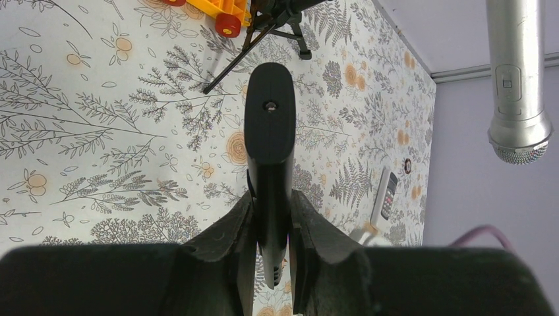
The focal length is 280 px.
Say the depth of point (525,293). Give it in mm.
It's roughly 31 mm from the lens.
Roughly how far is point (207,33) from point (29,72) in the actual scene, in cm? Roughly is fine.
The distance is about 16 cm.
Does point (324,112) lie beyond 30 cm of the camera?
yes
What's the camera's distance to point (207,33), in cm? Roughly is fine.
31 cm.
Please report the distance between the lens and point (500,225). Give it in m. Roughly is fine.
Somewhere near 0.74 m.
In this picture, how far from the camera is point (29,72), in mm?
Around 203 mm.
